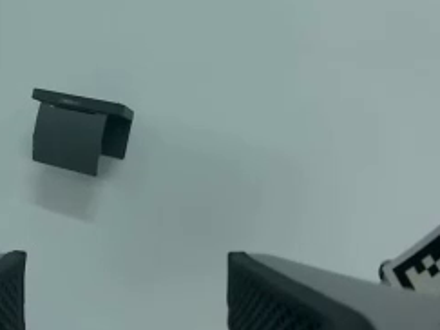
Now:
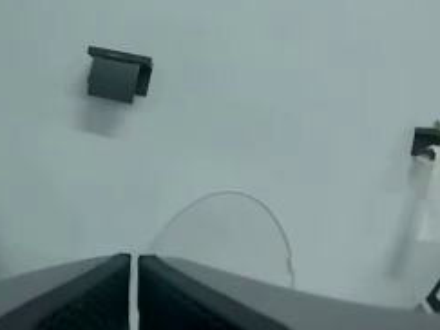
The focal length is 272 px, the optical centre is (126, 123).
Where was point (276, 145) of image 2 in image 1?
[320, 225]
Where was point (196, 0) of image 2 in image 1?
[197, 13]
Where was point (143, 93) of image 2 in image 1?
[119, 154]
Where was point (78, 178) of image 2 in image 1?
[35, 268]
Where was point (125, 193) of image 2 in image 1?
[98, 292]
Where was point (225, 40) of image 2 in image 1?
[242, 70]
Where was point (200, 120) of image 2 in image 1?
[206, 193]
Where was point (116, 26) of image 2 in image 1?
[83, 55]
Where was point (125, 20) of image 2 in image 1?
[96, 47]
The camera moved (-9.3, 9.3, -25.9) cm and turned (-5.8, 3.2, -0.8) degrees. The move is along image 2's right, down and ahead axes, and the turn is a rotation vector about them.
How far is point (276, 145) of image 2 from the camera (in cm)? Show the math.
Match in image 1: (320, 225)
Lens distortion: too large to triangulate
Depth ≈ 75.8 cm
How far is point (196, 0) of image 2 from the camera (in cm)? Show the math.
Match in image 1: (197, 13)
Lens distortion: too large to triangulate
Depth ≈ 78.3 cm
